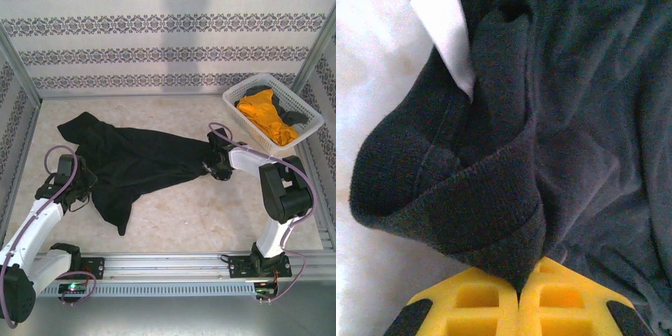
Q1. Distance between the spot at pixel (344, 132) and the black t-shirt seen at (599, 140) please
I need it in cm.
A1. 19.3

Q2. Is the spot at pixel (339, 210) less than 8 centimetres away from where the picture was taken? Yes or no?
A2. No.

Q3. If I'm looking through this camera, how far away is the black t-shirt seen at (599, 140)? I need it in cm.
A3. 24.1

Q4. Which has more distance from the camera: the spot at pixel (546, 17) or the spot at pixel (342, 149)?
A4. spot at pixel (546, 17)

